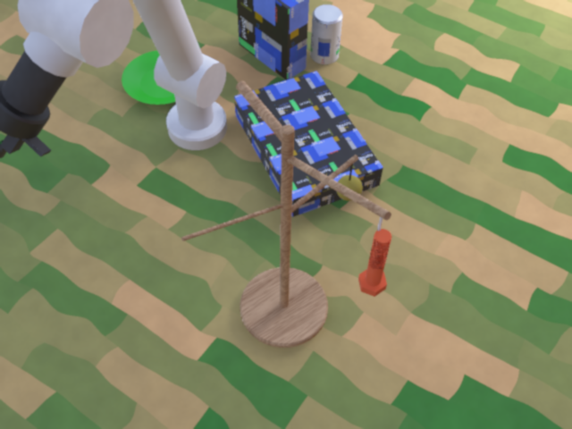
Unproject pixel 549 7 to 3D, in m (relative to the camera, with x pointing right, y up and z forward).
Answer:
(0.655, 0.515, 1.707)

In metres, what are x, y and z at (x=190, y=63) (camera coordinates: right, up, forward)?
(-0.173, 0.274, 1.247)

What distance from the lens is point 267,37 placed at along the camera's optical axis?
1.499 metres

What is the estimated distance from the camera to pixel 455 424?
1091 millimetres

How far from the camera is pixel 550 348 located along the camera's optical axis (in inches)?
46.09

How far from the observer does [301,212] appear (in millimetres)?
1323

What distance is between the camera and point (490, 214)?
133.4 centimetres

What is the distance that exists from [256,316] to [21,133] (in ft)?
1.616

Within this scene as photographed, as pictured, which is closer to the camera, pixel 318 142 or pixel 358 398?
pixel 358 398

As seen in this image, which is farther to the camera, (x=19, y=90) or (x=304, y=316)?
(x=304, y=316)

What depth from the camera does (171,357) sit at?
1152 millimetres

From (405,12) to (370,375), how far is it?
0.954m

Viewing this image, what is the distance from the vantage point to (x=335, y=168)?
1.321 meters

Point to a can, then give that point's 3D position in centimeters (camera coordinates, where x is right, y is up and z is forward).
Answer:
[325, 34], at (8.7, 39.4, 149.9)

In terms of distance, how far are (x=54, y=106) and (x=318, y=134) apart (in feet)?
1.911

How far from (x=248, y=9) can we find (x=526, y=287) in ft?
2.676

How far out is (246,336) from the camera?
1176 millimetres

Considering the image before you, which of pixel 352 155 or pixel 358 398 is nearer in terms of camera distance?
pixel 358 398
